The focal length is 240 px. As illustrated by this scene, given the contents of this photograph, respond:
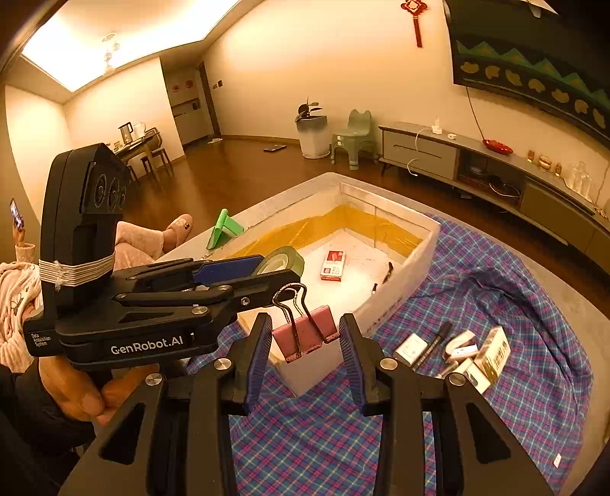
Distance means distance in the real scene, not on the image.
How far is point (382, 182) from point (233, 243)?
65.17 inches

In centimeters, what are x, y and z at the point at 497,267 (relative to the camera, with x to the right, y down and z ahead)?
(36.6, 1.6, 33.5)

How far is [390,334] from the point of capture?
32.8 centimetres

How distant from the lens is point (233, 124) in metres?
4.00

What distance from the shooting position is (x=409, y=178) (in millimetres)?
1732

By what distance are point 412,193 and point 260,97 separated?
277.2 cm

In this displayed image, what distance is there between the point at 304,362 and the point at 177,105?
233.24 inches

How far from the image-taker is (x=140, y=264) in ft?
2.37

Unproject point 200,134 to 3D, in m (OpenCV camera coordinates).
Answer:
(-2.512, -2.987, 4.652)

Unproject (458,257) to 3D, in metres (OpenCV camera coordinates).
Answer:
(0.306, -0.003, 0.397)

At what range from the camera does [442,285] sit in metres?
0.35

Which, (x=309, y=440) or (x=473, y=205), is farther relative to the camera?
(x=473, y=205)

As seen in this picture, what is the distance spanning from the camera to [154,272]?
14.5cm

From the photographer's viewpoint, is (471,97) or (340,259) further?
(471,97)

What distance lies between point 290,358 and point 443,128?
1.96 meters

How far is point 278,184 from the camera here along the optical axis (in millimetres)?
1989

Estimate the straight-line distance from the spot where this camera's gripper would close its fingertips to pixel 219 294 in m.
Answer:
0.05

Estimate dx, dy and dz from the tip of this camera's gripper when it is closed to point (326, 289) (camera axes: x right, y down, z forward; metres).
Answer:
(0.038, 0.017, 0.282)

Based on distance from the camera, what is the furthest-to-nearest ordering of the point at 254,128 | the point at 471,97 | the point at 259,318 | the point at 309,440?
1. the point at 254,128
2. the point at 471,97
3. the point at 309,440
4. the point at 259,318

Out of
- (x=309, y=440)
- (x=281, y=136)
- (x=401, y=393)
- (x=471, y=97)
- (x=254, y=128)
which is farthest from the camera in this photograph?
(x=254, y=128)

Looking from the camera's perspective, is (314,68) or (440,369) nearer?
(440,369)

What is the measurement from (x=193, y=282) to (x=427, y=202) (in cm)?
165.0

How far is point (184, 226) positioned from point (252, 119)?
126.91 inches

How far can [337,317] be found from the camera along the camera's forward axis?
1.190ft

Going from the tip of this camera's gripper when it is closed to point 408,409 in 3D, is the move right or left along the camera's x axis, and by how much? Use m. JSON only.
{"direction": "right", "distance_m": 0.029}

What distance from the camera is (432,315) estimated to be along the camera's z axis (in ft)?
1.10

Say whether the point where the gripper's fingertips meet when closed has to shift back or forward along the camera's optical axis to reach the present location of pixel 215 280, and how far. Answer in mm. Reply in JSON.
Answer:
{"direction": "forward", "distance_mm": 40}
